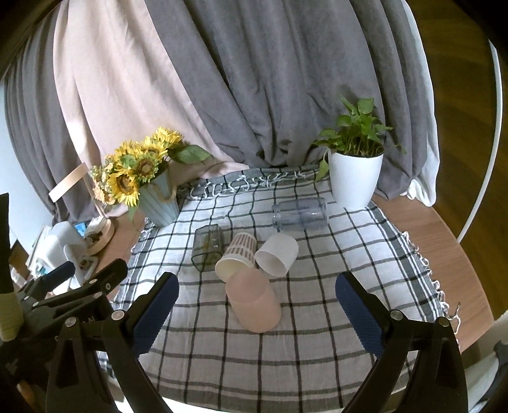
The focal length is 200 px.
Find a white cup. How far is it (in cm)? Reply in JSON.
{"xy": [276, 257], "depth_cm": 32.3}
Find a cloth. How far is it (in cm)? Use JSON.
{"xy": [309, 364], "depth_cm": 22.2}
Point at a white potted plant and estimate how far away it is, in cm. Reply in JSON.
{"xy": [358, 166], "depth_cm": 36.7}
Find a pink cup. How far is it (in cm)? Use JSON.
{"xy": [254, 303], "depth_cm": 22.5}
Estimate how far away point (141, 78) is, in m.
0.370
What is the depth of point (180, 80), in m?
0.460
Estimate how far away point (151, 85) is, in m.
0.391
